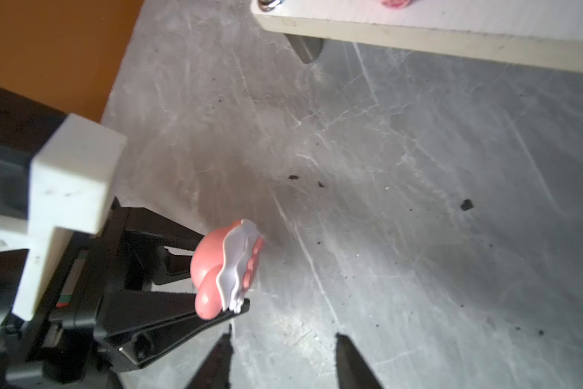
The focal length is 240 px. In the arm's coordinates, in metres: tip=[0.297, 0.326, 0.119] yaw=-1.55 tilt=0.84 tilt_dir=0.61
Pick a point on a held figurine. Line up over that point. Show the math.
Held figurine: pixel (225, 265)
Going straight down, the gripper lands at: (354, 306)
Gap right in the picture ≈ -0.038 m
Gap up in the picture ≈ 0.029 m
Picture right, in the arm's axes = (cos(yaw), sin(yaw)) = (cos(-1.55), sin(-1.55)) = (0.021, -1.000)
Picture up, in the arm's axes = (-sin(yaw), cos(yaw)) = (1.000, 0.021)
Move = gap right * picture right + gap up * picture up = -0.038 * (0.021, -1.000) + 0.029 * (1.000, 0.021) = (0.028, 0.039) m
New position = tip + move = (0.297, 0.326) + (0.028, 0.039) = (0.325, 0.365) m
Distance to move = sqrt(0.028^2 + 0.039^2) = 0.048 m
Already lined up (within 0.02 m)? 0.048 >= 0.02, so no
